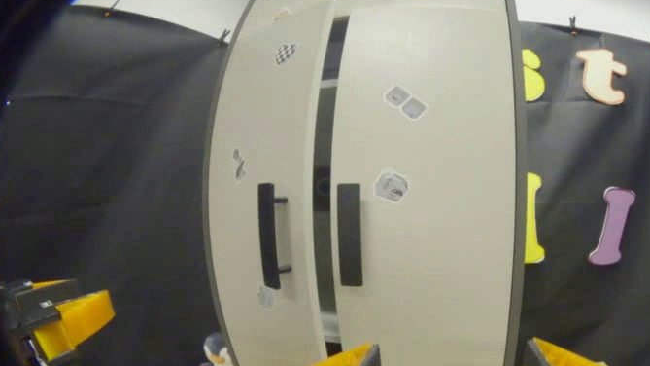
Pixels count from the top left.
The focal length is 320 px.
> From where this photo was taken, how far away is the surface at x=491, y=264? Report lengths in cm.
About 33.7 centimeters.
> From where this photo was taken, how far away is the surface at x=493, y=111? Report lengths in cm.
About 35.3 centimeters.
> From where this photo was taken, how far away is the surface at x=419, y=239? Report lengths in cm.
About 36.4 centimeters.
> From where this photo was taken, how far away is the surface at x=631, y=348? Report lengths in cm.
About 51.8 centimeters.
